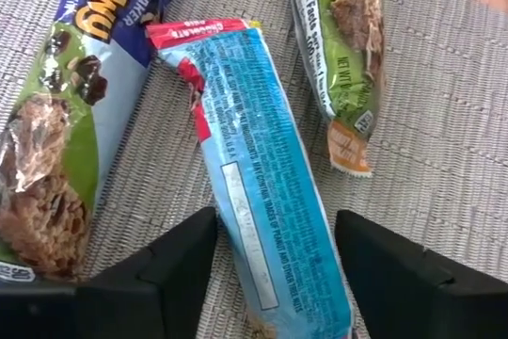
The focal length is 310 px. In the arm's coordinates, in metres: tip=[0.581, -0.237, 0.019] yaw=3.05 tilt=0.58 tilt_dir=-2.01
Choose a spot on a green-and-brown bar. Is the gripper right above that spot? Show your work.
Green-and-brown bar: at (40, 179)
Where the gripper would land: (281, 225)
Offset right in the picture ≈ -0.076 m
Offset up in the picture ≈ 0.013 m
Picture right, in the arm's axes = (cos(yaw), sin(yaw)) = (cos(3.05), sin(3.05)) = (-0.996, 0.091)
Picture up, in the arm's axes = (-sin(yaw), cos(yaw)) = (-0.091, -0.996)
Move = offset right × picture right + offset up × picture up = -0.076 × (-0.996, 0.091) + 0.013 × (-0.091, -0.996) = (0.075, -0.020) m
Target = tip + move = (0.581, -0.237) + (0.075, -0.020) = (0.656, -0.257) m
Length of the move = √(0.075² + (-0.020)²) = 0.078 m
Lined up (within 0.02 m)? 0.078 ≥ 0.02, so no
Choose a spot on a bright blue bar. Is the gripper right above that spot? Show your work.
Bright blue bar: at (261, 179)
Where the gripper would land: (281, 225)
Offset right in the picture ≈ -0.012 m
Offset up in the picture ≈ 0.014 m
Picture right, in the arm's axes = (cos(yaw), sin(yaw)) = (cos(3.05), sin(3.05)) = (-0.996, 0.091)
Picture up, in the arm's axes = (-sin(yaw), cos(yaw)) = (-0.091, -0.996)
Move = offset right × picture right + offset up × picture up = -0.012 × (-0.996, 0.091) + 0.014 × (-0.091, -0.996) = (0.011, -0.015) m
Target = tip + move = (0.581, -0.237) + (0.011, -0.015) = (0.592, -0.252) m
Length of the move = √(0.011² + (-0.015)²) = 0.019 m
Lined up (within 0.02 m)? 0.019 < 0.02, so yes
